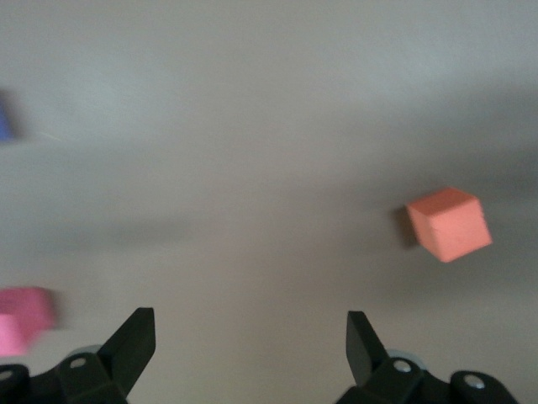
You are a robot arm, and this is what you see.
Gripper-to-orange block alignment offset, please. [cm]
20.8 right, then 3.0 up
In the direction the gripper is pointing, how far off is the orange block? [cm] Just the number.
20.5
